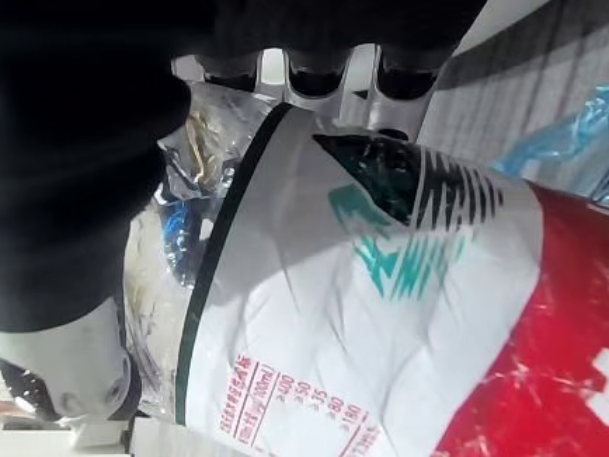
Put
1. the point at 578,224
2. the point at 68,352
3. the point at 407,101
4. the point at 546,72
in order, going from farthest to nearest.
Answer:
the point at 546,72 → the point at 407,101 → the point at 578,224 → the point at 68,352

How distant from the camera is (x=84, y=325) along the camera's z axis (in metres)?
0.07

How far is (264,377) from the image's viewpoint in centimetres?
8.0

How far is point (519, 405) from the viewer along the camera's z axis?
0.08 metres

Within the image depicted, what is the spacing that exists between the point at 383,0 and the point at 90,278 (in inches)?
2.48

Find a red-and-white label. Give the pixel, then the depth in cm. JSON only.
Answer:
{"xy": [400, 360], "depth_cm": 7.8}

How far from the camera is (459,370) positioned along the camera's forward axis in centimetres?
7.7

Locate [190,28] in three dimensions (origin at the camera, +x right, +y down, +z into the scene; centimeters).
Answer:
(-1.5, -2.6, 5.4)

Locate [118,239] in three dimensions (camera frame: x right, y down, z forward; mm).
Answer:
(-28, 1, 61)

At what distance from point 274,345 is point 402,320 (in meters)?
0.02

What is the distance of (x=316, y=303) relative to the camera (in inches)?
3.08

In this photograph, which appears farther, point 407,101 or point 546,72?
point 546,72

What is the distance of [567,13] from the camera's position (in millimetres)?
657

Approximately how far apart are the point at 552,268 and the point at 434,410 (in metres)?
0.03

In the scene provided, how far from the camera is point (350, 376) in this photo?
7.8 cm

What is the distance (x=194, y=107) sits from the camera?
87 mm

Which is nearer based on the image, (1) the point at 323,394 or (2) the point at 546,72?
(1) the point at 323,394

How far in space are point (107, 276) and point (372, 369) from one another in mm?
49
